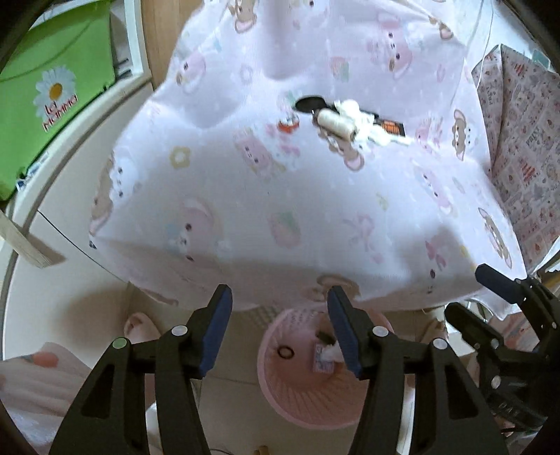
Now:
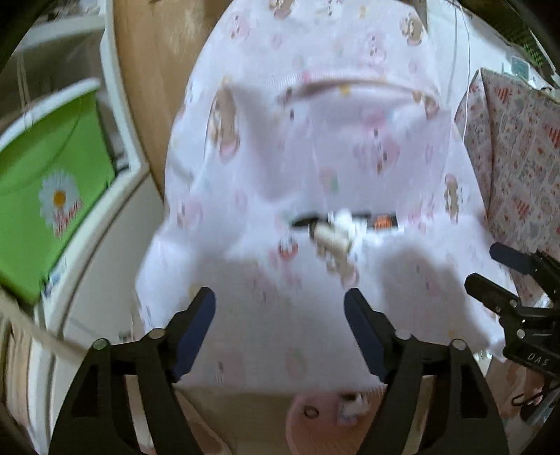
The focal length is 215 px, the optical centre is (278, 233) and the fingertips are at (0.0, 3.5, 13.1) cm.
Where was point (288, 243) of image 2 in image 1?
[289, 119]
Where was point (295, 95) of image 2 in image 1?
out of view
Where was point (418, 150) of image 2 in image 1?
[430, 66]
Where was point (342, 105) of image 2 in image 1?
[361, 5]
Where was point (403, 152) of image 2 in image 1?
[415, 60]
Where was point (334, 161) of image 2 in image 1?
[347, 52]
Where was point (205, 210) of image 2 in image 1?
[209, 65]
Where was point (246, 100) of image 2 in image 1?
out of view
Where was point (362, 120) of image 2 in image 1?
[378, 21]
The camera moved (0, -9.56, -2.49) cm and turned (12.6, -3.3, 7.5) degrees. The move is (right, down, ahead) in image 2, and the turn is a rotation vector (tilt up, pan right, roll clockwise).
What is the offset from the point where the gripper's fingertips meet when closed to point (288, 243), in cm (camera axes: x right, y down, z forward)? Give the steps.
Same point in image 1: (289, 119)
Lens distortion: too large to triangulate
Depth ≈ 28.5 cm
Right of the camera = (x − centre x) × depth / focal length = (288 − 278) × 28.5 / 215 = 1.3 cm
Down from the camera = (y − centre y) × depth / focal length = (243 − 233) × 28.5 / 215 = 1.3 cm
From the fingertips = (right, down, depth) − fingertips = (1.3, 1.3, 28.5) − (0.0, 3.5, 13.1) = (1.3, -2.2, 15.4) cm
Would the fingertips close on that exact spot? no
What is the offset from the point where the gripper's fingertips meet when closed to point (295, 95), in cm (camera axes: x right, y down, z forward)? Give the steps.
Same point in image 1: out of view, so can't triangulate
Depth ≈ 18.4 cm
Right of the camera ≈ 1.7 cm
Down from the camera ≈ -14.0 cm
From the fingertips = (right, down, depth) − fingertips = (1.7, -14.0, 18.4) − (0.0, 3.5, 13.1) = (1.7, -17.5, 5.3) cm
Would the fingertips close on that exact spot? no
